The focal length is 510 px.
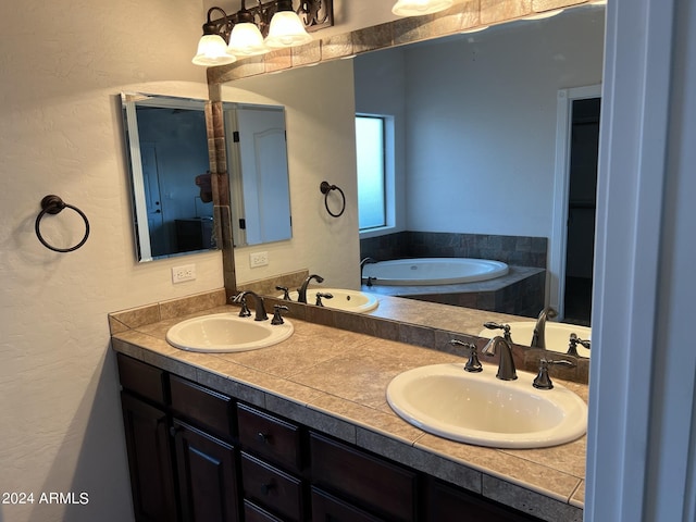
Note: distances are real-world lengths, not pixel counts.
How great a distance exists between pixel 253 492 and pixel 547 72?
1.59m

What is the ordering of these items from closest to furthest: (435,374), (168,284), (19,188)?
(435,374), (19,188), (168,284)

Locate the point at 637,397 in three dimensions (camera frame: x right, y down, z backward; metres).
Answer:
(0.29, 0.14, -0.51)

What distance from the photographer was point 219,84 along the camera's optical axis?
234cm

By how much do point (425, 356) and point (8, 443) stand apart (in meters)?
1.56

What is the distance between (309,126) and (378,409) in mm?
1333

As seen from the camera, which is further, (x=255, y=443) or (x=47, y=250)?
(x=47, y=250)

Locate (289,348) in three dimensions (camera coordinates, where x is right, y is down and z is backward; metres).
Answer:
(-0.21, 0.32, -1.85)

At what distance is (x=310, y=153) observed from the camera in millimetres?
2207

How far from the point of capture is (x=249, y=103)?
2326 mm

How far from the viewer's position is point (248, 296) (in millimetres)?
2434

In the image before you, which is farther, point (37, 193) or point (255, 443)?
point (37, 193)

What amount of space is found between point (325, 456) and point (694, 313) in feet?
3.58

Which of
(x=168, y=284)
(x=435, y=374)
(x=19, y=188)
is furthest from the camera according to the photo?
(x=168, y=284)

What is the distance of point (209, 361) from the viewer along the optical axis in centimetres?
175

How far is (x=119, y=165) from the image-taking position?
2.08 metres

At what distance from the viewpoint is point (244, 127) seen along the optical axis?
7.75ft

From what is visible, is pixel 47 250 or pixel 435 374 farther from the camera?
pixel 47 250

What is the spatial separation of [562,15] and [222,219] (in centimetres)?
168

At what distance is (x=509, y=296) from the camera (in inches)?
64.4

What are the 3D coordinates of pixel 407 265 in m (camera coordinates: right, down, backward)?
(0.23, 0.02, -1.96)

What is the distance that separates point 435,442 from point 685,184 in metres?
0.86

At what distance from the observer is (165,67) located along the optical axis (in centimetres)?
220
